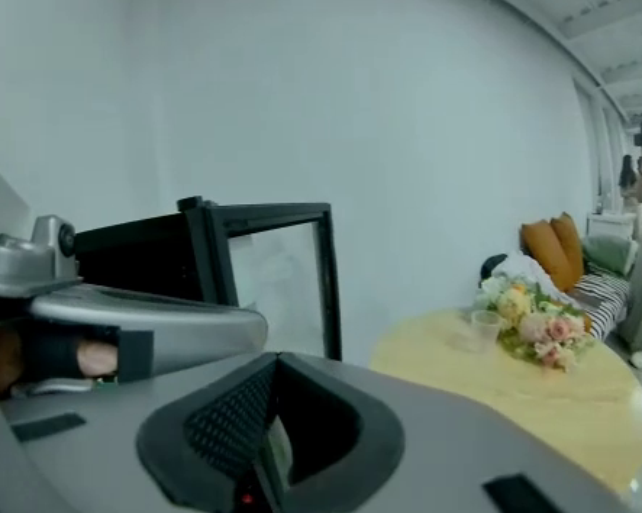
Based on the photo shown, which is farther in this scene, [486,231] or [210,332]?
[486,231]

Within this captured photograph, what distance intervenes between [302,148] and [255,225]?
64.5 cm

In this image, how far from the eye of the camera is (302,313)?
21.06 inches

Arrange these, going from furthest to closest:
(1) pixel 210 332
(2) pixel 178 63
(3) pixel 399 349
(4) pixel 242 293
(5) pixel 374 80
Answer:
(5) pixel 374 80
(2) pixel 178 63
(3) pixel 399 349
(4) pixel 242 293
(1) pixel 210 332

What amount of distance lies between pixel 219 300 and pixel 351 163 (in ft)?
2.73

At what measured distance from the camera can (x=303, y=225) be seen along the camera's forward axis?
0.51 meters

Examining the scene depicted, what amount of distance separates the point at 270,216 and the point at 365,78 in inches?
36.88

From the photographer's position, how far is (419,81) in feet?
2.93

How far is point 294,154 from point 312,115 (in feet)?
0.62

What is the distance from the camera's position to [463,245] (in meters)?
1.12

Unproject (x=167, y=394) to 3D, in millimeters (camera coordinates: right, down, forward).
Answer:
(-51, 49, 56)

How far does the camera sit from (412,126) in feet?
3.04

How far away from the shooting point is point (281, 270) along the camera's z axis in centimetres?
46.2

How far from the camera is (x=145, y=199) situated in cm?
69.2

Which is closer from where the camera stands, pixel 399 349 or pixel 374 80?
pixel 399 349

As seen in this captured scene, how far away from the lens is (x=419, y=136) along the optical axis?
3.099 ft

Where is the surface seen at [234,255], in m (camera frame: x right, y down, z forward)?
(-0.118, -0.001, 0.280)

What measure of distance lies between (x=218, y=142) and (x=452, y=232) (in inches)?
47.08

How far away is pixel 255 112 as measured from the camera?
2.465ft

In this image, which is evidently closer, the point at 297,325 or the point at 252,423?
the point at 252,423

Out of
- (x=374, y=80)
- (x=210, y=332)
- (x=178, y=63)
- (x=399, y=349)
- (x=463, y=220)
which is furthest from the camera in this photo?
(x=463, y=220)

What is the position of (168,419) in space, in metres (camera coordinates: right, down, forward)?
(-0.042, 0.048, 0.045)

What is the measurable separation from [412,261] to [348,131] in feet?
2.21
